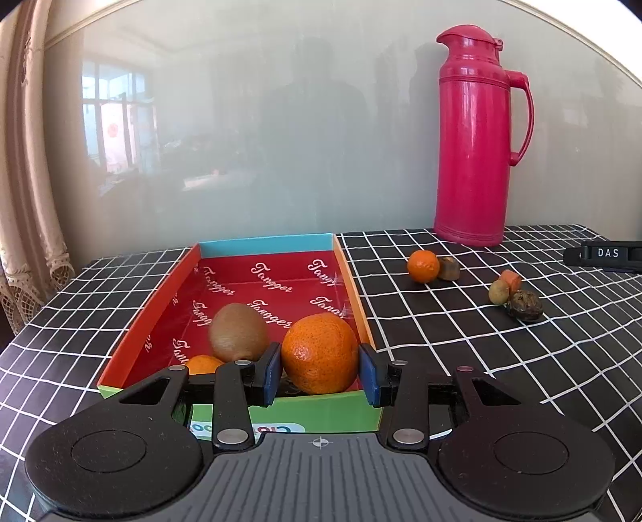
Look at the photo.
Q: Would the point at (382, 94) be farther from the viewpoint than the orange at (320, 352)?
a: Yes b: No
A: a: Yes
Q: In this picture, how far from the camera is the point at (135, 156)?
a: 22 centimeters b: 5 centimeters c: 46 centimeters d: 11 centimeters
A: c: 46 centimeters
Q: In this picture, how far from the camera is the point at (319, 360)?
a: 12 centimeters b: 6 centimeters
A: a: 12 centimeters
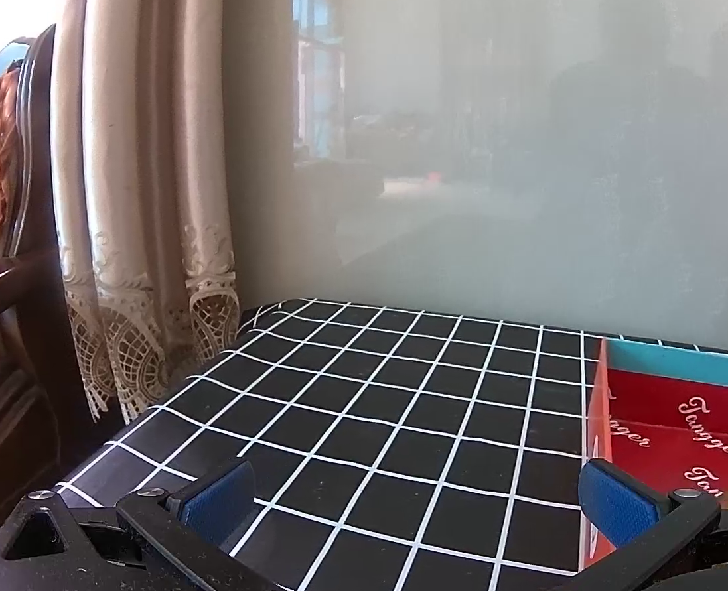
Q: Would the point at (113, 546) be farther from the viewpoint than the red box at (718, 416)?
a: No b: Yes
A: a: No
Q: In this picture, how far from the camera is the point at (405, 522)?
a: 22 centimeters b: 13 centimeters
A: a: 22 centimeters
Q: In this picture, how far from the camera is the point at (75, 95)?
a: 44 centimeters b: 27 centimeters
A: a: 44 centimeters
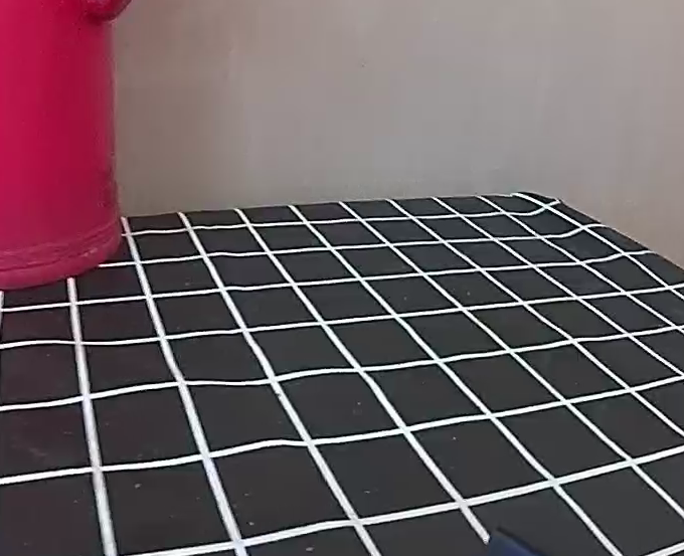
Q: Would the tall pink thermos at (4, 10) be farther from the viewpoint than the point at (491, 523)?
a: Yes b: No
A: a: Yes
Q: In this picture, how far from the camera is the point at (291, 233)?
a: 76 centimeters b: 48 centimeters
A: b: 48 centimeters
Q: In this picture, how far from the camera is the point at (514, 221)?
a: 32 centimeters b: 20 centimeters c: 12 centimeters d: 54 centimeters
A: d: 54 centimeters
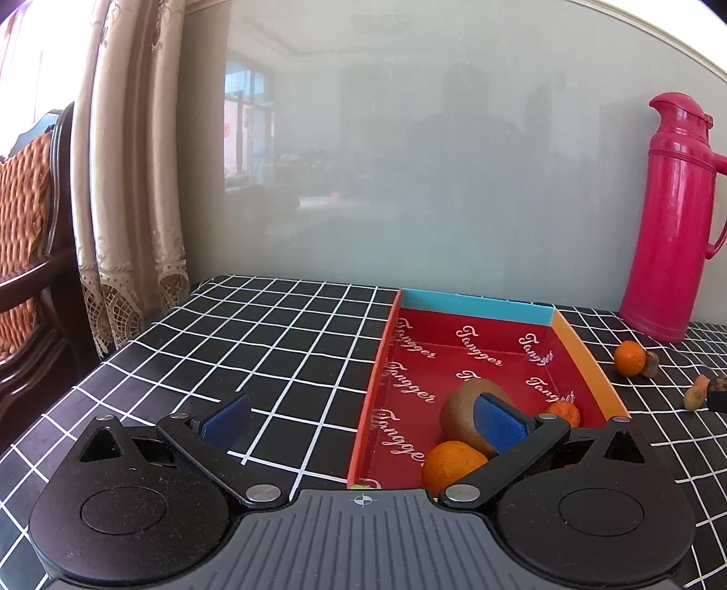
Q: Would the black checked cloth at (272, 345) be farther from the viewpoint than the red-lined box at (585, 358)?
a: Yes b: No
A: a: Yes
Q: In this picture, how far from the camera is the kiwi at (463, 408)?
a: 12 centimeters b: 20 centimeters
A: b: 20 centimeters
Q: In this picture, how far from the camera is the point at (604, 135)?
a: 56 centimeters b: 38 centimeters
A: b: 38 centimeters
